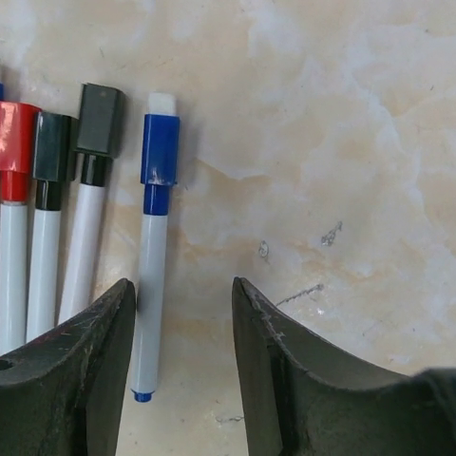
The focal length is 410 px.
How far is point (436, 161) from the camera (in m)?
0.146
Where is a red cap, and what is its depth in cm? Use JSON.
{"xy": [13, 114], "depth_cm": 13.6}
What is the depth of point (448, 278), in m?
0.152
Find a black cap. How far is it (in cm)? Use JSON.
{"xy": [52, 165], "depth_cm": 13.9}
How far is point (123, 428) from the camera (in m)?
0.164
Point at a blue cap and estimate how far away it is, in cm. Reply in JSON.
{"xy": [161, 125], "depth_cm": 13.6}
